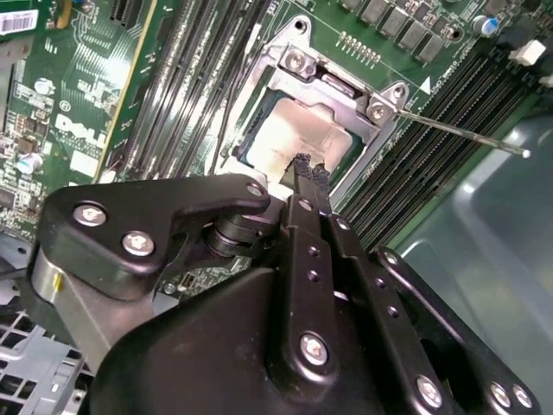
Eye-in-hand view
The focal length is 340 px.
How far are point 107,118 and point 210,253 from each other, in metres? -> 0.108 m
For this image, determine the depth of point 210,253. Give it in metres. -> 0.107 m
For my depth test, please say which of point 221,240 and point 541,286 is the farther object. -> point 541,286
